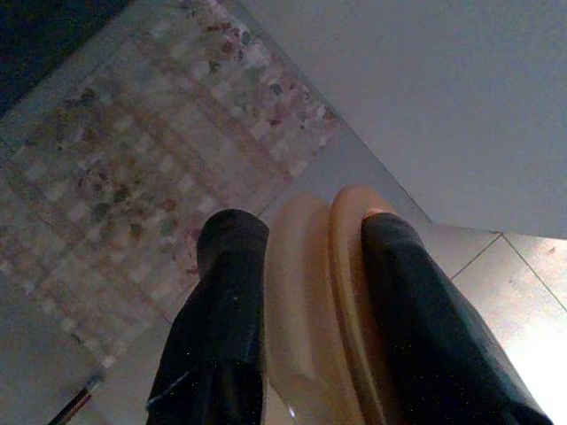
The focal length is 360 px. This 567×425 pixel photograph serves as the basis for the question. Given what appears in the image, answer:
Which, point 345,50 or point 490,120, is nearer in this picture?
point 490,120

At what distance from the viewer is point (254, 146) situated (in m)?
0.678

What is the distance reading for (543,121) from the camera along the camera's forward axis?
0.868 feet

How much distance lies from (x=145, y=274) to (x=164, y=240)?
74 mm

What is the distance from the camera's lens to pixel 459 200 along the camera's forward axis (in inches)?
19.83

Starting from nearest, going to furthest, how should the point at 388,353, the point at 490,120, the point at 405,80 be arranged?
the point at 388,353
the point at 490,120
the point at 405,80

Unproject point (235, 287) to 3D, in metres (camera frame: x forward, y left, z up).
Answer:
(0.063, 0.009, -0.014)

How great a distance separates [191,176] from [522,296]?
69.4cm

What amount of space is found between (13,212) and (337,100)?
63.5 cm

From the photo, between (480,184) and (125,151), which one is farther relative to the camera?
(125,151)

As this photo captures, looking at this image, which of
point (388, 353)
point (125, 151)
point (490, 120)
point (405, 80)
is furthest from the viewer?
point (125, 151)

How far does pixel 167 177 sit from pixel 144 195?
5.5cm

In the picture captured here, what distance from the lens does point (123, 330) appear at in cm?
68.0

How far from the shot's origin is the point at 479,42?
10.20 inches

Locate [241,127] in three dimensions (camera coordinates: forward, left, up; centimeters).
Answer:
(67.5, 9.0, 15.5)

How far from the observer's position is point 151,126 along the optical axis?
2.188 feet

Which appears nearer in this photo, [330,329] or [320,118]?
[330,329]

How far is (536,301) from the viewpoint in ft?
2.346

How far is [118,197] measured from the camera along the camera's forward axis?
0.667m

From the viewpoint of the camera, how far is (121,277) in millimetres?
674

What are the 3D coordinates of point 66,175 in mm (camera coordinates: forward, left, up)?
(663, 418, 64)

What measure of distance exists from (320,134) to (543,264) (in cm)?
51.9

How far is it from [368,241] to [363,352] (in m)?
0.023
